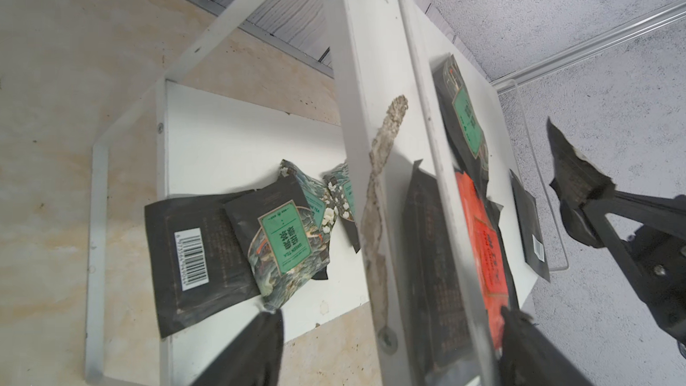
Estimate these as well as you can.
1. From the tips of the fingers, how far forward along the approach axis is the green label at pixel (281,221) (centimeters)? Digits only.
13.8
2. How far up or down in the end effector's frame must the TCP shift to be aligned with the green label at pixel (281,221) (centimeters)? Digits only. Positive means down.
7.8
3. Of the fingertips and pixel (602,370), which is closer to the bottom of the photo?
pixel (602,370)
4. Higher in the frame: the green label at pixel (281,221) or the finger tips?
the green label at pixel (281,221)
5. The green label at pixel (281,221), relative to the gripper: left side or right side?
left
